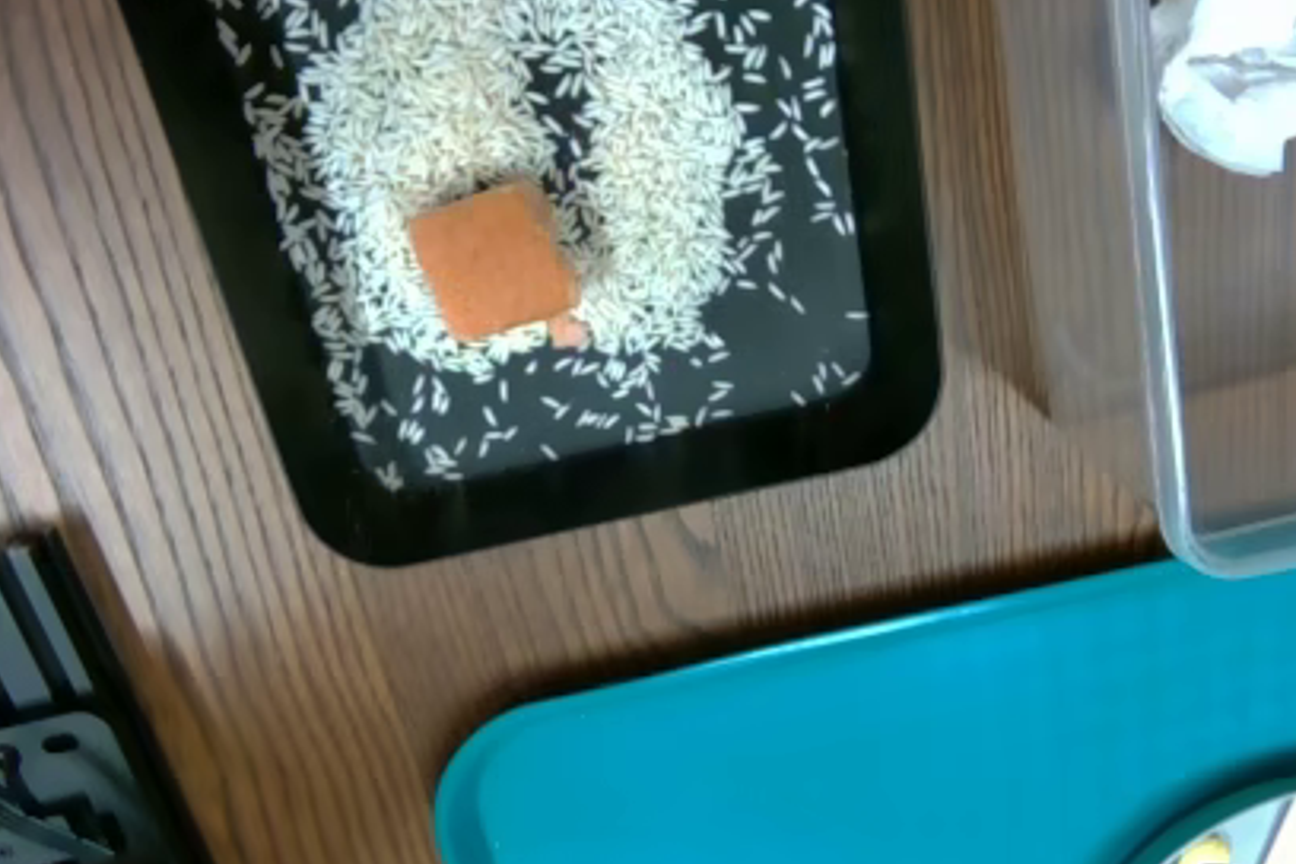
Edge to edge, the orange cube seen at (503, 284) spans 1.4 inches.
